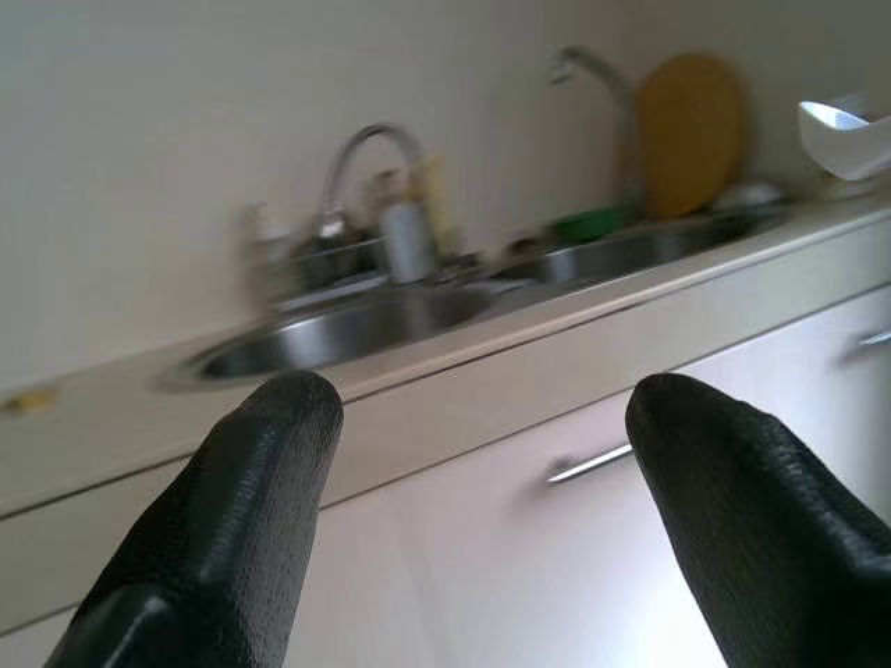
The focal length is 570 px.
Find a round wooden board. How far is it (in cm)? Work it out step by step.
Position in the image: (703, 160)
Edge pixels: (686, 53), (701, 207)
Size in the image = √((701 - 686)² + (207 - 53)²) = 155 px
Real size ≈ 27.1 cm
Distance = focal length · real size / size in the image = 570 · 27.1 / 155 = 99.7 cm
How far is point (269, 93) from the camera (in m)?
0.887
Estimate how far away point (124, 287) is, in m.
0.857
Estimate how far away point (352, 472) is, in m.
0.424
